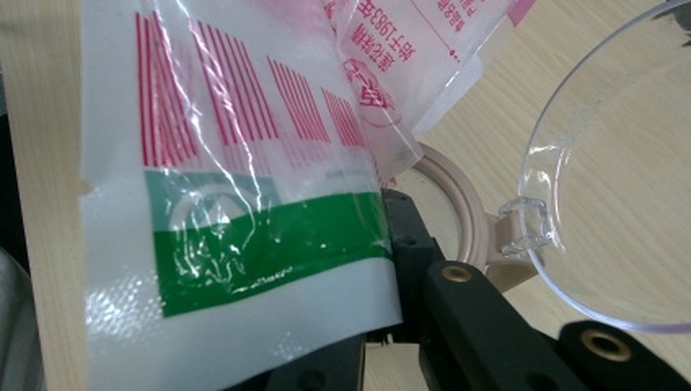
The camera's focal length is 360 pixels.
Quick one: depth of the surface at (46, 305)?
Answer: 19.9 cm
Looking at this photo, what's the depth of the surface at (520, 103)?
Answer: 28.8 cm
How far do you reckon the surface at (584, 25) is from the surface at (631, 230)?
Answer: 21.4 cm
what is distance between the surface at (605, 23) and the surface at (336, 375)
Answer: 43.1 cm
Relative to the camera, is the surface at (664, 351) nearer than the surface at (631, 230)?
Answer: yep
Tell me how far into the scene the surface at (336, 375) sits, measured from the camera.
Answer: 5.2 cm
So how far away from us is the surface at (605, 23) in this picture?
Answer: 34.2 cm
